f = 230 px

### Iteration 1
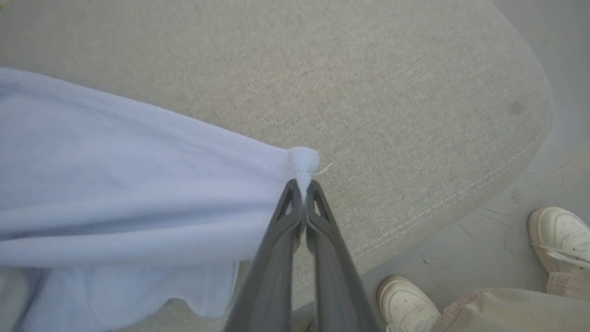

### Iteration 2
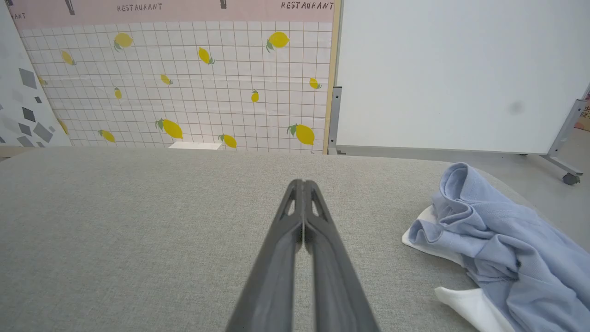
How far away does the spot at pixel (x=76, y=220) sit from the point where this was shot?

Estimated at 0.284 meters.

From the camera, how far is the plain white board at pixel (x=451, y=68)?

About 0.902 meters.

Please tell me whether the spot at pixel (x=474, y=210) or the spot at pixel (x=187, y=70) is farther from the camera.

That's the spot at pixel (x=187, y=70).

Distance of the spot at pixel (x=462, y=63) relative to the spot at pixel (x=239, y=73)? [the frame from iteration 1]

My estimate is 0.178 meters.

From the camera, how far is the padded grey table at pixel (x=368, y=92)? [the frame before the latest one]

Close to 0.177 meters.

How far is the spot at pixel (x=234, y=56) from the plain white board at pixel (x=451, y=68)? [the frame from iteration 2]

The distance is about 0.851 meters.

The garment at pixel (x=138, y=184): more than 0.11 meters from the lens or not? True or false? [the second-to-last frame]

True

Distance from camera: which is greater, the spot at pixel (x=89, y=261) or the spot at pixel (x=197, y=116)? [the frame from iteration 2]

Looks like the spot at pixel (x=197, y=116).

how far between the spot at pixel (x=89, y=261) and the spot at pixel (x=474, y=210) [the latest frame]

Roughly 0.395 meters.

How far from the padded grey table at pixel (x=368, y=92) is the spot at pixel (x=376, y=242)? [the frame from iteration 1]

Close to 0.112 meters.

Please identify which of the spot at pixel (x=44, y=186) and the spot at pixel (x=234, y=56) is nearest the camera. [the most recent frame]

The nearer one is the spot at pixel (x=44, y=186).

